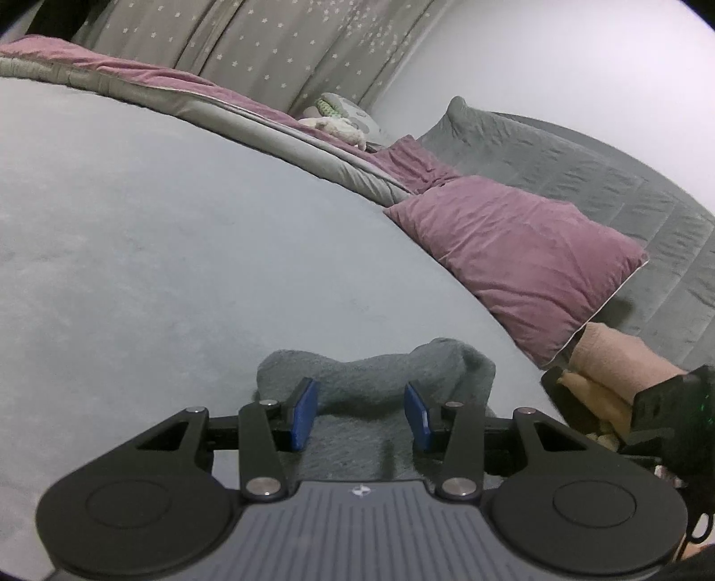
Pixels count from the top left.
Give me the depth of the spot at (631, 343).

392 mm

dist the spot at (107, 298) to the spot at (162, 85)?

820 mm

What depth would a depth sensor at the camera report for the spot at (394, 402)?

180 mm

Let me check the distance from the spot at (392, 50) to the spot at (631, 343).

2603 mm

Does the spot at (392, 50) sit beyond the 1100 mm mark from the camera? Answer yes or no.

yes

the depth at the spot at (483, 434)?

82 mm

